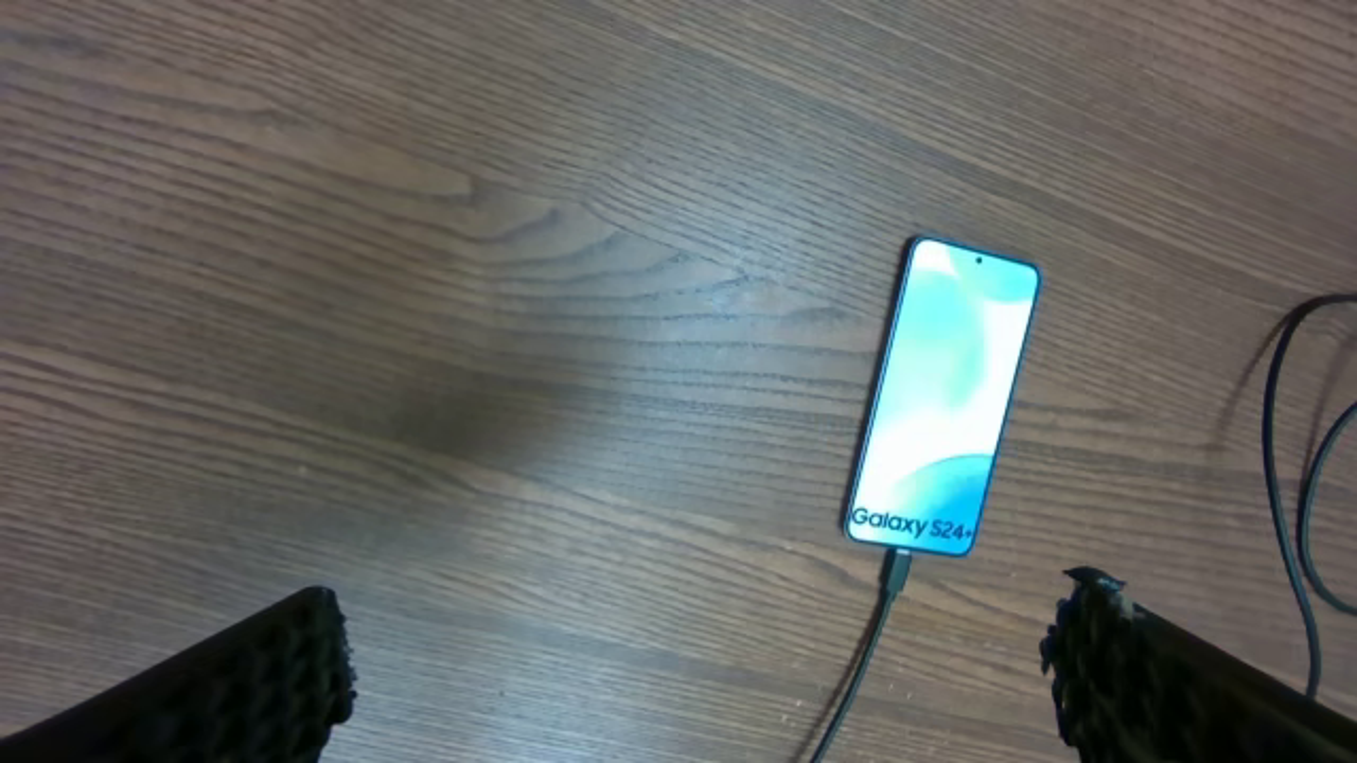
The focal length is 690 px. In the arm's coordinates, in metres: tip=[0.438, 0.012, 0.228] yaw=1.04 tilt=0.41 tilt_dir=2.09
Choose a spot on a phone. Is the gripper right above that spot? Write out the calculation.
Phone: at (967, 289)
Spot straight below the gripper: (571, 402)
Gap right in the picture ≈ 0.194 m
Gap up in the picture ≈ 0.056 m
Picture right, in the arm's axes = (cos(yaw), sin(yaw)) = (cos(1.04), sin(1.04)) = (0.506, 0.862)
Picture up, in the arm's axes = (-sin(yaw), cos(yaw)) = (-0.862, 0.506)
Move = gap right × picture right + gap up × picture up = 0.194 × (0.506, 0.862) + 0.056 × (-0.862, 0.506) = (0.050, 0.196) m
Goal = tip + move = (0.438, 0.012) + (0.050, 0.196) = (0.488, 0.208) m
Distance to move = √(0.050² + 0.196²) = 0.202 m
Lined up (within 0.02 m)? 0.202 ≥ 0.02, so no
